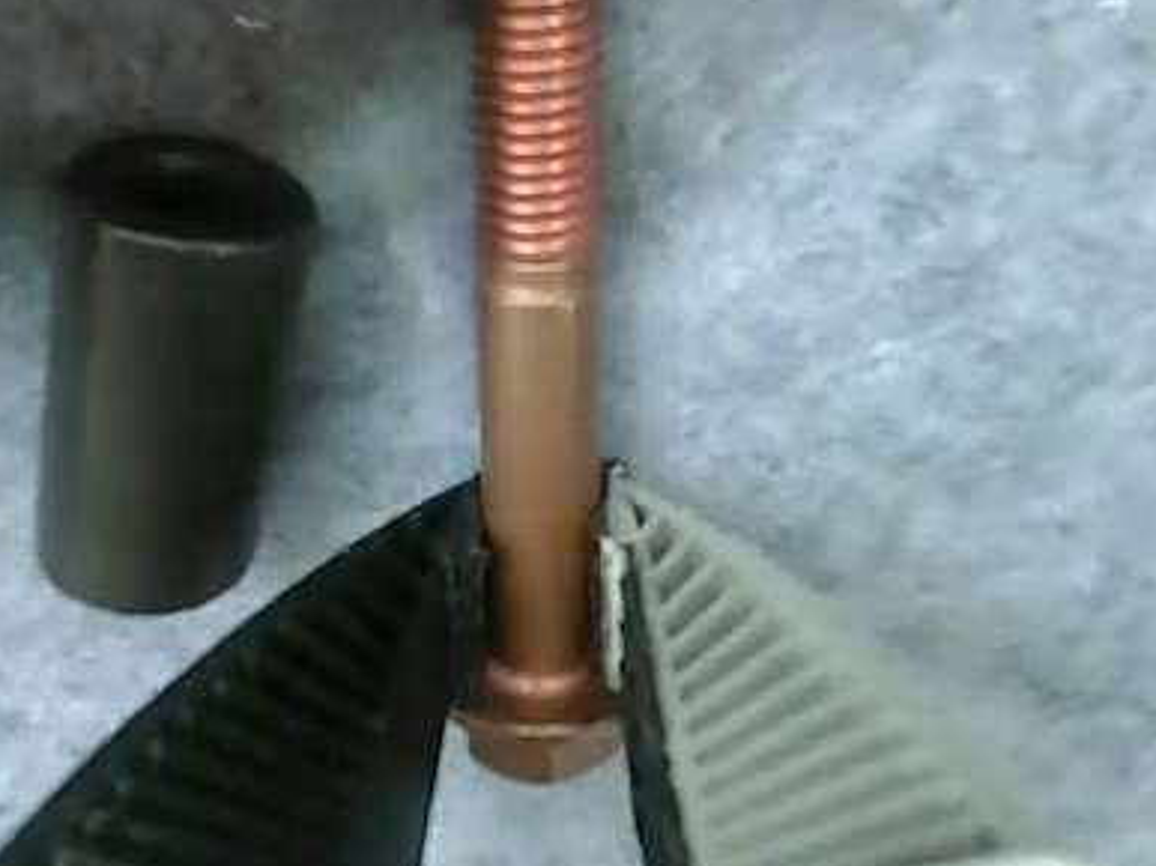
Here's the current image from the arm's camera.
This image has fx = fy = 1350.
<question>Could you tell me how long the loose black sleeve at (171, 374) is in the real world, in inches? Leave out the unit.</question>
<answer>1.5</answer>
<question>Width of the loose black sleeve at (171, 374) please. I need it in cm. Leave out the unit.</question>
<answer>1.8</answer>
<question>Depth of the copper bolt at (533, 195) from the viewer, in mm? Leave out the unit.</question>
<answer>101</answer>
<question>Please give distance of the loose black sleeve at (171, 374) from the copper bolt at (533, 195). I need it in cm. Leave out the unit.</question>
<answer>2.9</answer>
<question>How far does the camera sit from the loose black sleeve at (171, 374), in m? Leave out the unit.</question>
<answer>0.097</answer>
